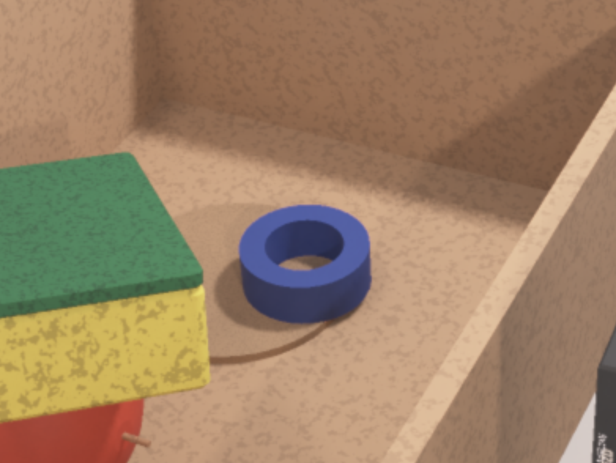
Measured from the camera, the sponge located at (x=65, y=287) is 51.8 cm away.
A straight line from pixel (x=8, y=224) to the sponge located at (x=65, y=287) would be 5.6 cm long.
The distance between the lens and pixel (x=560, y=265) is 57.0 cm.
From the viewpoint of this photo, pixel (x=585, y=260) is 60.0 cm away.
